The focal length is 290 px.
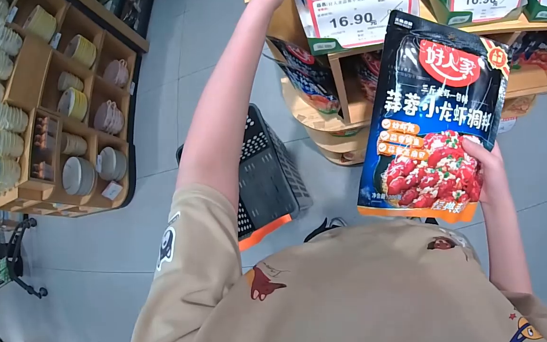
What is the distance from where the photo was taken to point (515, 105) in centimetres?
82.9

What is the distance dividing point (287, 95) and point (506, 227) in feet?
2.300

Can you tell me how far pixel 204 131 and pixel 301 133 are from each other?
4.363ft

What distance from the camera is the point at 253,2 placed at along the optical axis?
320 millimetres

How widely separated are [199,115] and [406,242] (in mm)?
325

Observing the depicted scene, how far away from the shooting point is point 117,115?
1.853 metres

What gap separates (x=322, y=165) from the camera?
150.0cm

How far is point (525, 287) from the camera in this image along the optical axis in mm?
278

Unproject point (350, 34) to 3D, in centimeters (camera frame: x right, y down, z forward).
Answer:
(10.5, -20.0, 38.2)

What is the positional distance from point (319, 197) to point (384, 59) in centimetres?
119.6

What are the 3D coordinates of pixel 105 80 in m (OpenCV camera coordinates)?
(-1.317, -0.648, 1.890)

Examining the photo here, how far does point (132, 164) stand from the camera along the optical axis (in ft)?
6.280

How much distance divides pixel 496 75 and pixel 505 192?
161 mm

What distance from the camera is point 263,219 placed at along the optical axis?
1521 millimetres

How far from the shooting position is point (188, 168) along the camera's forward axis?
0.311 metres

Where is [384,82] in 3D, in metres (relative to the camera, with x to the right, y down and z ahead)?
(0.130, -0.106, 0.318)

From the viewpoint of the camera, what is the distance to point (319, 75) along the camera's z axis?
0.662 m

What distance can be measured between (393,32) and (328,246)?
301 millimetres
